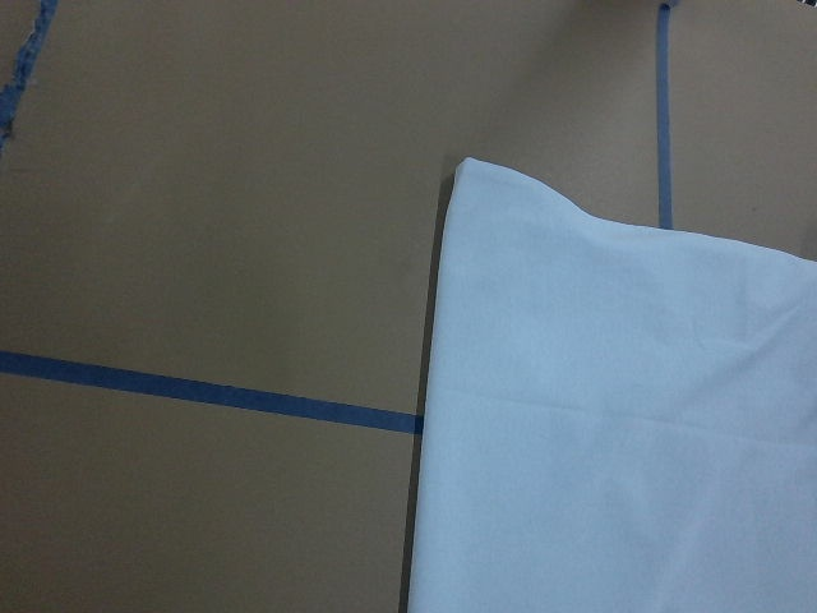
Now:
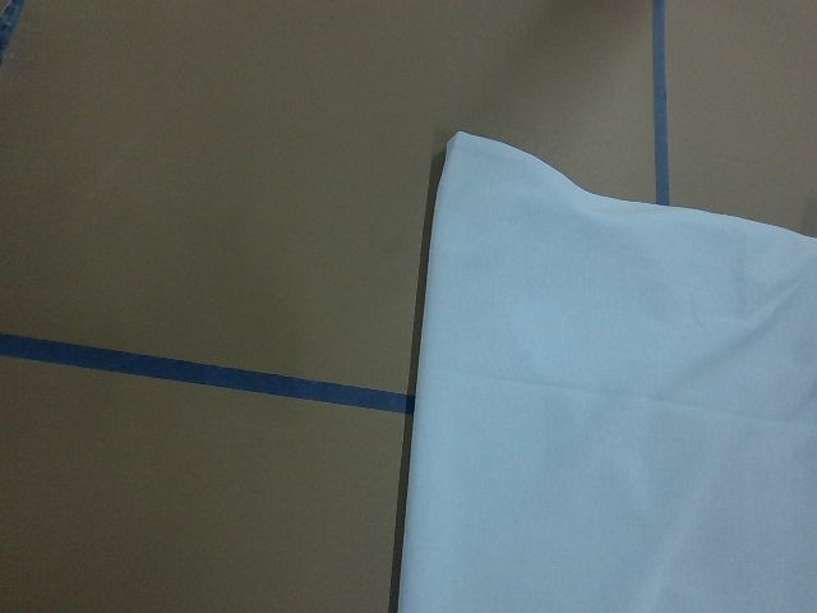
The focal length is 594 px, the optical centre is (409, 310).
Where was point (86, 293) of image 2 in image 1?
[105, 314]
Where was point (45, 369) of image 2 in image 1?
[65, 389]
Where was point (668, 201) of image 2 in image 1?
[671, 224]
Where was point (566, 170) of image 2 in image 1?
[571, 194]
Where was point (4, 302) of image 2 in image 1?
[25, 323]
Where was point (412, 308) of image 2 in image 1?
[422, 330]
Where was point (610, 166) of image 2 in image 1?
[615, 191]
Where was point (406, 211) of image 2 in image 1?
[416, 234]
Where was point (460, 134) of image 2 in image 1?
[468, 160]
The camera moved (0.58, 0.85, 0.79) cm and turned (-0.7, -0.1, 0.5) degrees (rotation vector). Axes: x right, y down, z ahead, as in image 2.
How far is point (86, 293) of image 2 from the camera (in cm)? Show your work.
Match in image 1: (105, 314)
Lens distortion: small
Corrected for the turn = (105, 314) rotated by (0.7, 0.1, -0.5) degrees = (106, 309)
Shift in x = 106 − 86 = 20 px
Pixels from centre = 106 − 409 = -303 px
Depth = (focal length × move right − pixels from centre × move ahead) / shift = (594 × 0.58 − (-303) × 0.79) / 20 = (344.52 − (-239.37)) / 20 = 583.89 / 20 = 29.2 cm
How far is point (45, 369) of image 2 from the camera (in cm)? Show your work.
Match in image 1: (65, 389)
Lens distortion: small
Corrected for the turn = (65, 389) rotated by (0.7, 0.1, -0.5) degrees = (68, 385)
Shift in x = 68 − 45 = 23 px
Pixels from centre = 68 − 409 = -341 px
Depth = (focal length × move right − pixels from centre × move ahead) / shift = (594 × 0.58 − (-341) × 0.79) / 23 = (344.52 − (-269.39)) / 23 = 613.91 / 23 = 26.7 cm
